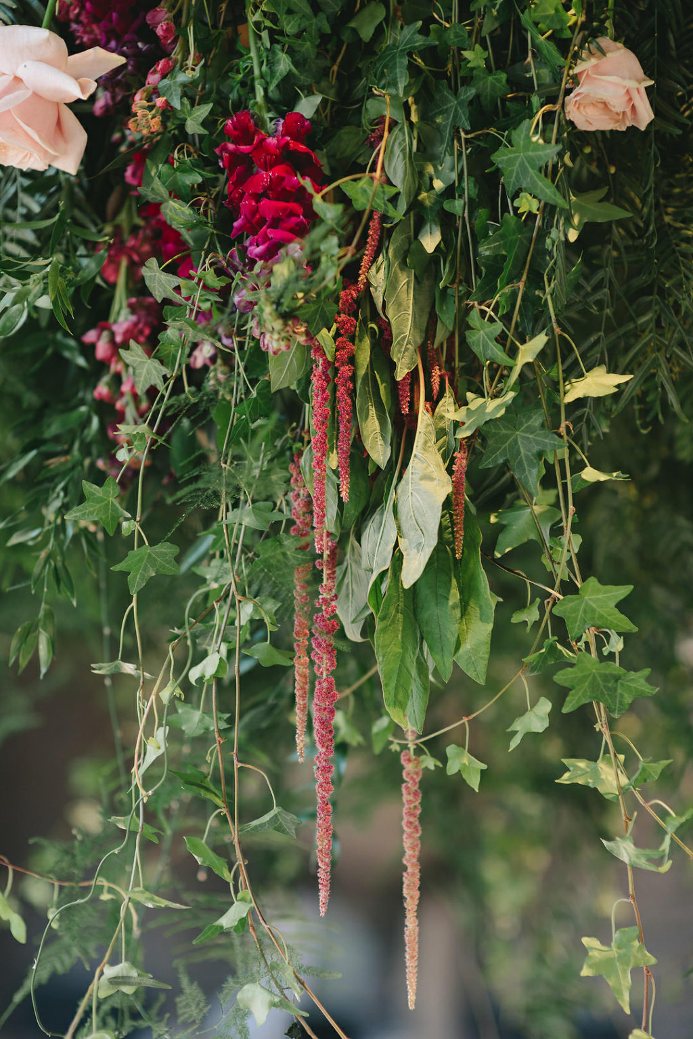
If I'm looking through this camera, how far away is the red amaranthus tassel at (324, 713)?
56.2 cm from the camera.

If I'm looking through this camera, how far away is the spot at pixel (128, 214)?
76.3 cm from the camera.

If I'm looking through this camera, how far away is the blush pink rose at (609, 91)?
52.2 cm from the camera.

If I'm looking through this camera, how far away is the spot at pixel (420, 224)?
55.2 cm from the camera.

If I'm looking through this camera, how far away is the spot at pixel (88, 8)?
67.3 cm from the camera.

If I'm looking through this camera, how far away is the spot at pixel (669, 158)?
68.6 cm from the camera.

